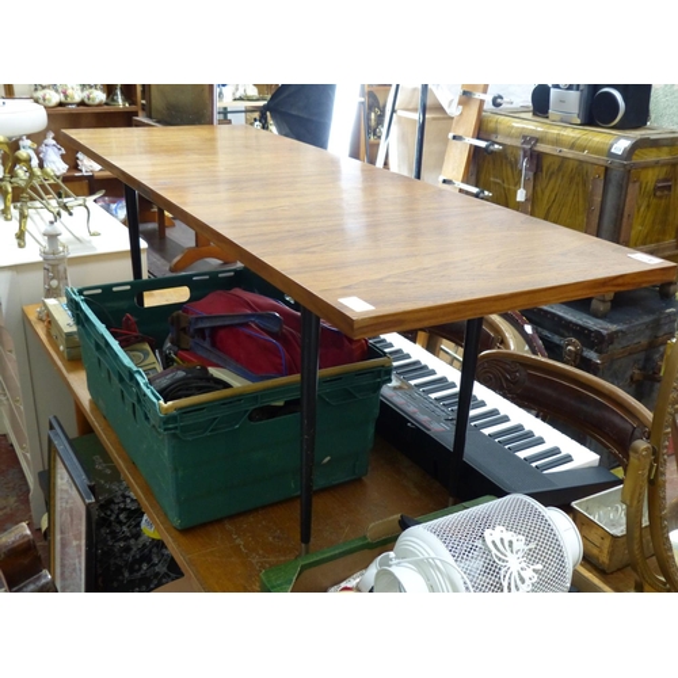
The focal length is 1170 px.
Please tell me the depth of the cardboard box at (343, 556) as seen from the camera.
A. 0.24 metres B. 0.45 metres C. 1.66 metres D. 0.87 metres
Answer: C
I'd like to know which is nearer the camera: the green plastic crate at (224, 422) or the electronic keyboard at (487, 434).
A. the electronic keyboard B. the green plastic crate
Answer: B
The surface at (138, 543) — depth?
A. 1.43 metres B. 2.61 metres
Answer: B
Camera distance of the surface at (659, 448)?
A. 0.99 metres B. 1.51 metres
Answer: B
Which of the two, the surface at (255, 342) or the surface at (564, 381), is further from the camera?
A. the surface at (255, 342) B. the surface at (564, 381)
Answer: B
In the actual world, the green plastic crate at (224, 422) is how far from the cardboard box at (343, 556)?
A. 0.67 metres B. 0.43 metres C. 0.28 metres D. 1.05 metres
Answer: C
